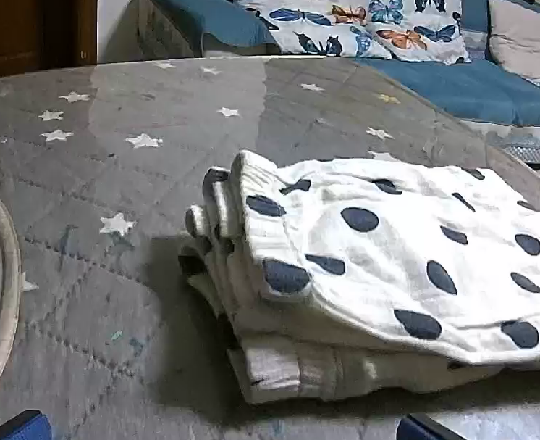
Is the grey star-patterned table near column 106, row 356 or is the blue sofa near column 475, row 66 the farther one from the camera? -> The blue sofa
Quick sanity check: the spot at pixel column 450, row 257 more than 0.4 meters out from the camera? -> No
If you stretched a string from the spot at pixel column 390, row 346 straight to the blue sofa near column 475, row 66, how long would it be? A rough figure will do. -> About 2.5 meters
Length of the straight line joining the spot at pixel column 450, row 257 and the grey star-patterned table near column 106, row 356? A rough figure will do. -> About 0.2 meters
